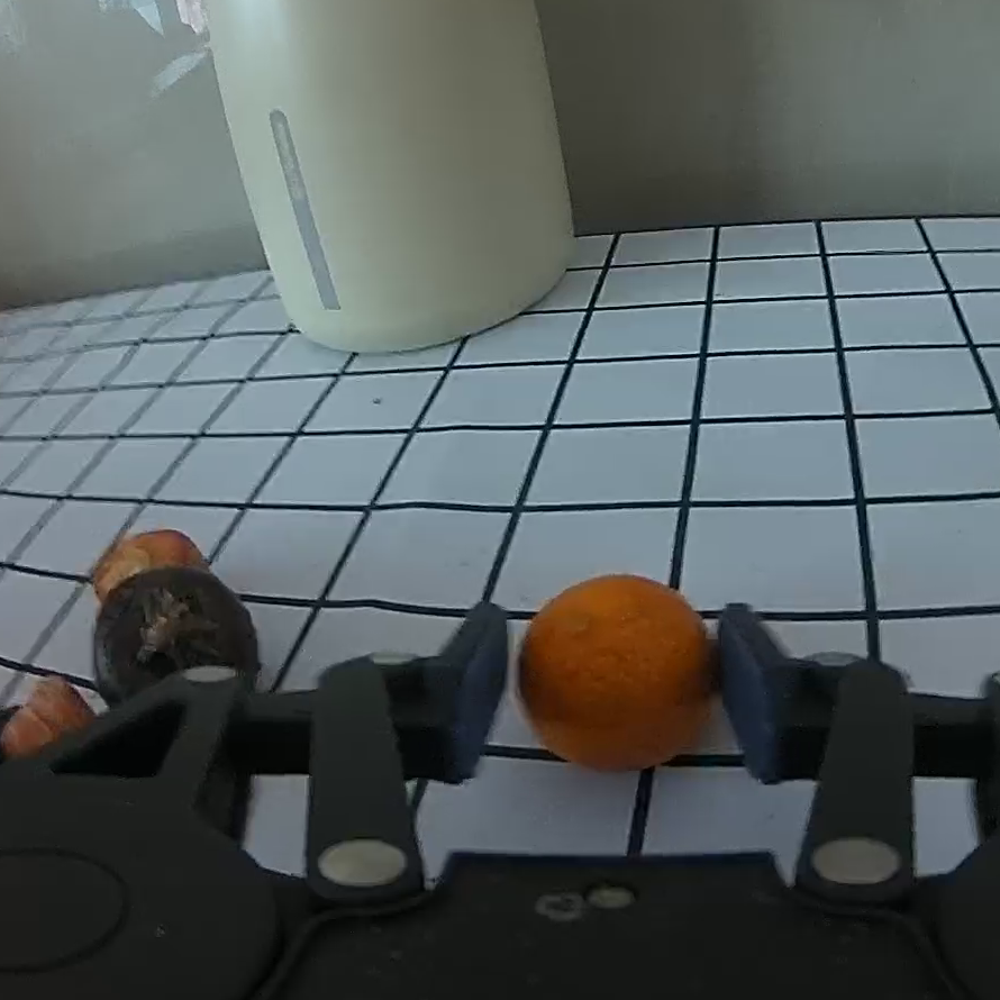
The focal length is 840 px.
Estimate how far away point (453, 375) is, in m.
0.301
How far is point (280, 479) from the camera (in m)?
0.262
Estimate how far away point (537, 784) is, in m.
0.158
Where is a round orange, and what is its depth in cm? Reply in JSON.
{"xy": [617, 658], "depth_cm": 13.3}
